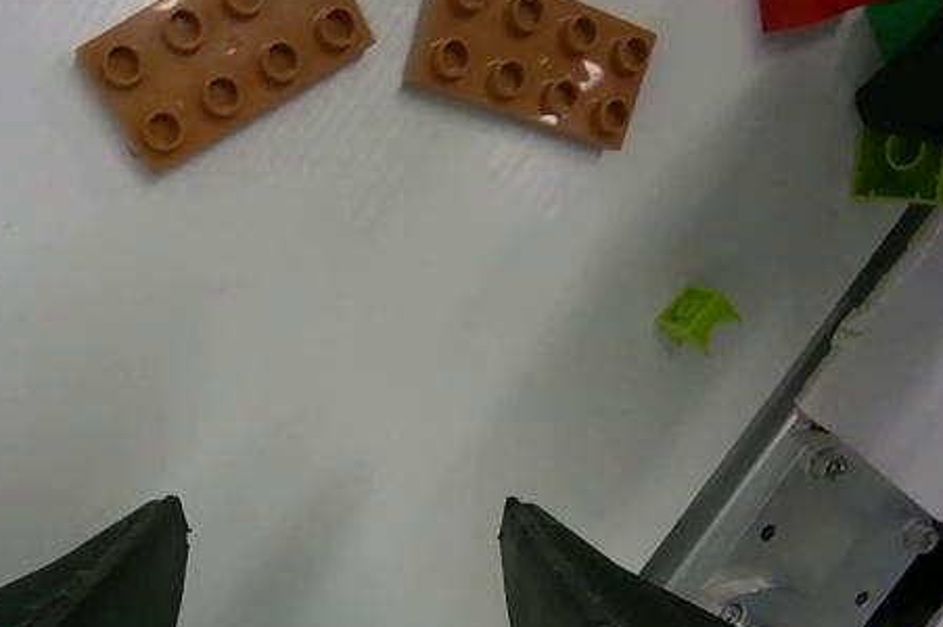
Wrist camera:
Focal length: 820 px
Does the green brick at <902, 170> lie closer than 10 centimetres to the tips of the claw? no
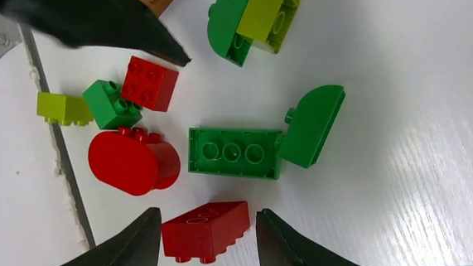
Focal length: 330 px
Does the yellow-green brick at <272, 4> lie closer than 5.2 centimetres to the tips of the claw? no
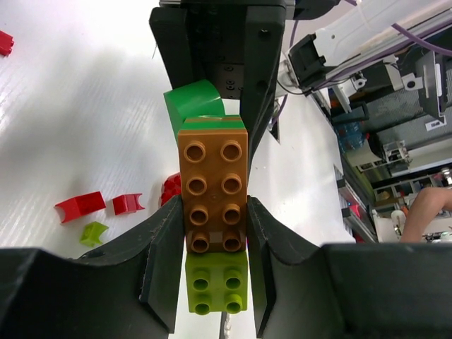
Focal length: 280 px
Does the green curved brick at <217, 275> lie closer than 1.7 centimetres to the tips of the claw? no
